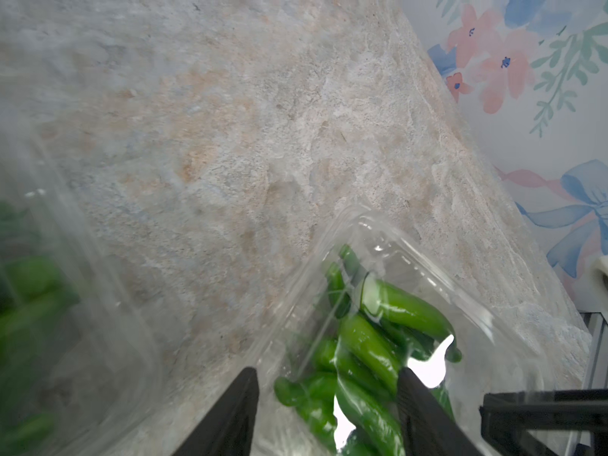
Taken left-right from the claw, the container at pixel column 66, row 366 is located 5 inches left.
Aligning the TCP with the curved green pepper at pixel column 362, row 409 requires a shift to the right.
The distance from the camera to the curved green pepper at pixel column 362, row 409 comes out to 6 inches.
